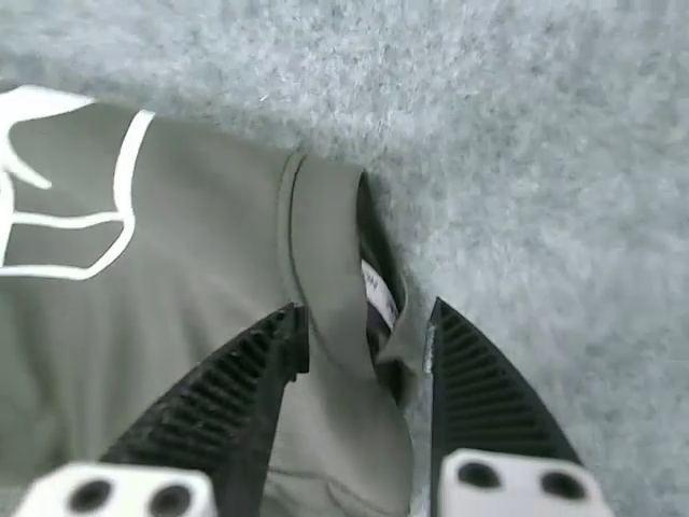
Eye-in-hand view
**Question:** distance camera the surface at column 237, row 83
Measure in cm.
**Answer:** 16.1 cm

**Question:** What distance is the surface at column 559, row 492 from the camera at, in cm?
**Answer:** 7.4 cm

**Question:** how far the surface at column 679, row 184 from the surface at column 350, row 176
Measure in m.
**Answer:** 0.109 m

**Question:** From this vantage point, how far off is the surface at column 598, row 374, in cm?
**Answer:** 18.8 cm

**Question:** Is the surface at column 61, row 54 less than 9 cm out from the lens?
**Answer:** No

